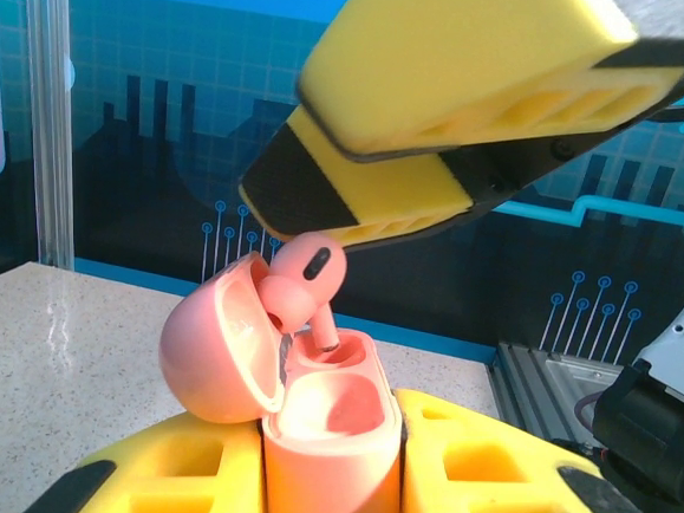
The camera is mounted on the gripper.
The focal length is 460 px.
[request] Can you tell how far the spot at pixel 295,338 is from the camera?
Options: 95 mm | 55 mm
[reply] 95 mm
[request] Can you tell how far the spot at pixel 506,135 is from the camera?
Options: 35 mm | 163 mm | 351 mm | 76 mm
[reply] 76 mm
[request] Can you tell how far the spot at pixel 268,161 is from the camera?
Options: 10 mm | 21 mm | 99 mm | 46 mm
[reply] 99 mm
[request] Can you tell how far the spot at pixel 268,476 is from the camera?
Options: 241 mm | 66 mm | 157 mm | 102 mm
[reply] 66 mm
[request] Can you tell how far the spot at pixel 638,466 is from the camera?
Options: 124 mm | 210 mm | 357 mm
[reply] 357 mm
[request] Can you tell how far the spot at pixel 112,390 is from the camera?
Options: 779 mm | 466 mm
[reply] 466 mm
